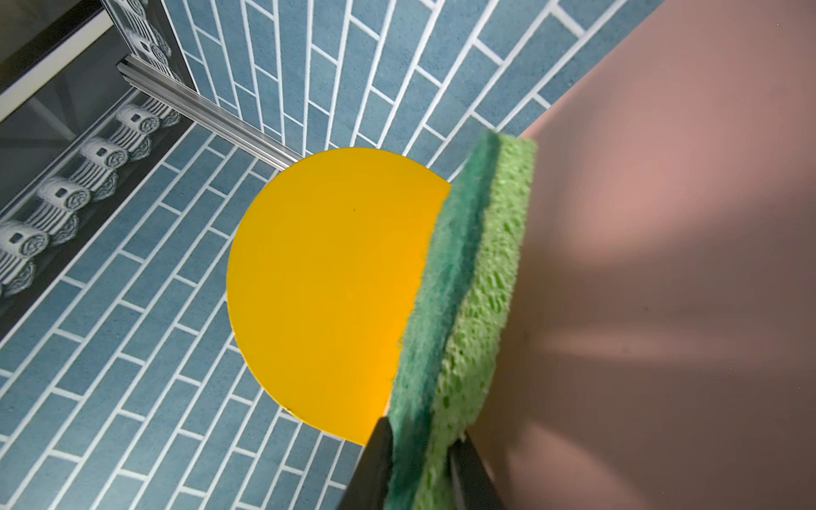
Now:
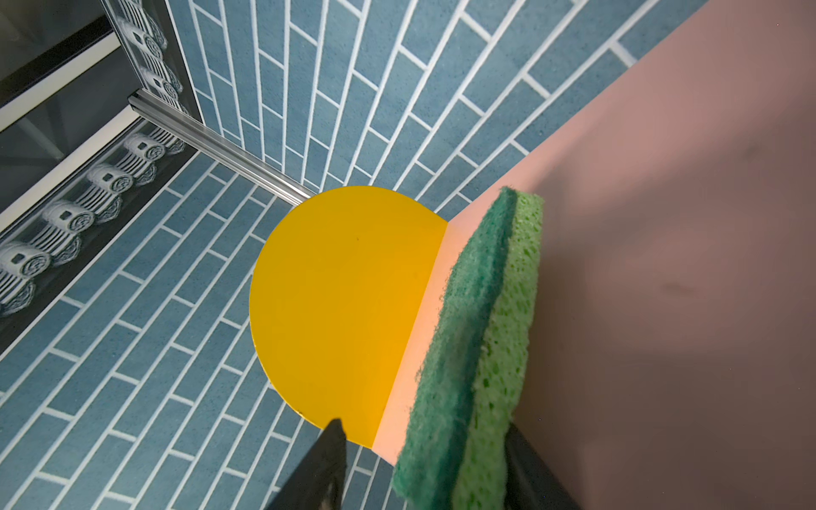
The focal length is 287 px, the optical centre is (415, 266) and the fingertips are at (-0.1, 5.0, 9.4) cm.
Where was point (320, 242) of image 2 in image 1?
[310, 213]
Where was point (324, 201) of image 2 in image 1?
[315, 165]
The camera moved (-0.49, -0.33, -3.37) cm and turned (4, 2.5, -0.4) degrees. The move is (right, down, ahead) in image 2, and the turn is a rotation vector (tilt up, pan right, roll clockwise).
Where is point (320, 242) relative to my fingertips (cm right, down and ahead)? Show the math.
Same point in image 1: (310, 213)
Lens distortion: small
With the camera's turn undone = (310, 213) rotated by (-4, -2.5, 0.4) degrees = (297, 232)
Disparity in x = 297 - 320 = -23 px
Pixels from centre = 297 - 415 = -118 px
Depth = (focal length × move right - pixels from centre × move ahead) / disparity = (287 × (-0.49) - (-118) × (-3.37)) / (-23) = (-140.63 - 397.66) / (-23) = -538.29 / (-23) = 23.4 cm
Right of the camera ≈ -7.8 cm
Down from the camera ≈ -1.8 cm
From the fingertips = (right, down, depth) - fingertips = (-7.8, -1.8, 23.4) - (-0.1, 5.0, 9.4) = (-7.7, -6.8, 14.0) cm
Between the fingers? no
